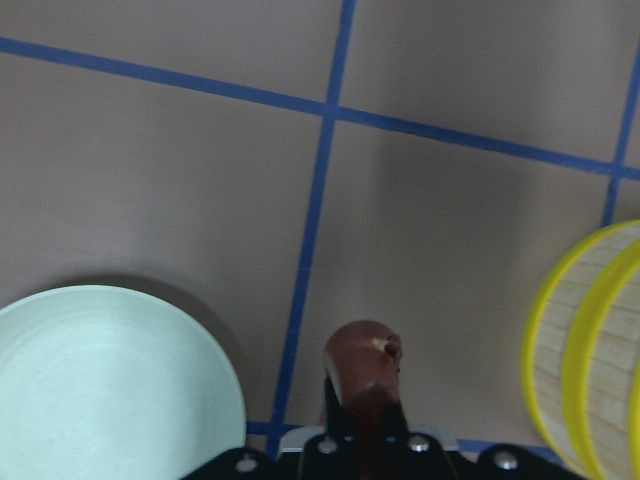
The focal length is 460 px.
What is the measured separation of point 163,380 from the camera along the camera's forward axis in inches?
12.95

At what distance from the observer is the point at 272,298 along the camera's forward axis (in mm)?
342

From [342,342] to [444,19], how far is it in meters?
0.291

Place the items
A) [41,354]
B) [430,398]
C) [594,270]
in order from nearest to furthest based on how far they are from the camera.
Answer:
[41,354] < [594,270] < [430,398]

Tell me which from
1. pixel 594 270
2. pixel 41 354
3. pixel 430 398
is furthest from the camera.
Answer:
pixel 430 398

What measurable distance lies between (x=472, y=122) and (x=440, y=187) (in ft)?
0.186

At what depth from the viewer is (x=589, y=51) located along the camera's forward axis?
0.373 metres

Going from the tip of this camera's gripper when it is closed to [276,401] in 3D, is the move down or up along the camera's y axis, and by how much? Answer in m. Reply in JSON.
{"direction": "down", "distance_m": 0.063}

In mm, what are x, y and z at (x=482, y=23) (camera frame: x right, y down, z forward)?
(122, -167, 357)

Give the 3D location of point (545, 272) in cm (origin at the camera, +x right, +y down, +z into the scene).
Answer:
(18.0, 2.7, 37.7)

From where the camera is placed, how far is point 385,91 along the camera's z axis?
34.8cm

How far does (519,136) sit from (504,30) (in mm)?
83

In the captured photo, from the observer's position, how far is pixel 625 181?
0.384m

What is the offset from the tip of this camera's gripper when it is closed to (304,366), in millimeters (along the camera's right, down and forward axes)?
(-27, 37, 188)

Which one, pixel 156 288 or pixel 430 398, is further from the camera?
pixel 430 398

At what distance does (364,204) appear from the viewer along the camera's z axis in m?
0.350

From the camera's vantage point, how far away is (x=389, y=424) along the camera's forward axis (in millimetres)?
127

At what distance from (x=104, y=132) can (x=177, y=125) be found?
49 mm

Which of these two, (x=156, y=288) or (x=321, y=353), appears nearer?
(x=156, y=288)

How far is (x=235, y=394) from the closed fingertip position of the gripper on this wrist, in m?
0.178

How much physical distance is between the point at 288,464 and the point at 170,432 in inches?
10.02

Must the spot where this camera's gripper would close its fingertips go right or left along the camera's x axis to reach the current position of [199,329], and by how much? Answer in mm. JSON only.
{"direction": "left", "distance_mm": 95}

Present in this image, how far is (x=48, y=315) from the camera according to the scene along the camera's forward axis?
0.308 meters

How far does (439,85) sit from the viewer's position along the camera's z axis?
0.354 meters

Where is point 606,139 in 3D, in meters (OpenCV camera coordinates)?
(0.232, -0.082, 0.379)

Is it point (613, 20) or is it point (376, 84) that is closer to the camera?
point (376, 84)

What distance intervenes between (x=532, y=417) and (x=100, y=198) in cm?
37.3
